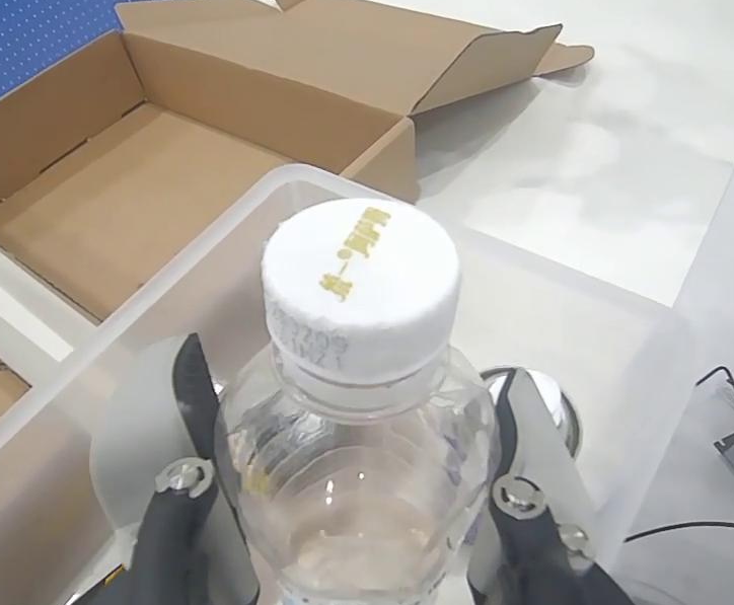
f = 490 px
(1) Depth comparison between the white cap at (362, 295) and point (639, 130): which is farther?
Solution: point (639, 130)
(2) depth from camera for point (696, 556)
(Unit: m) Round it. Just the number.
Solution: 0.82
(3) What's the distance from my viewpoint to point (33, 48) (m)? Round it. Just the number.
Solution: 2.11
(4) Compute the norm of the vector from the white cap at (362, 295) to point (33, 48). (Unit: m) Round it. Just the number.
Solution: 2.70
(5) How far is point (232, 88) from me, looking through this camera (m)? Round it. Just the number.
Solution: 0.41
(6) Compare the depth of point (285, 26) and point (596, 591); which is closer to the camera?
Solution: point (596, 591)
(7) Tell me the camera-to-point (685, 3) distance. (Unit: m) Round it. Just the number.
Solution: 0.54
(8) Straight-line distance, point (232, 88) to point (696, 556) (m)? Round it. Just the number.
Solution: 1.03
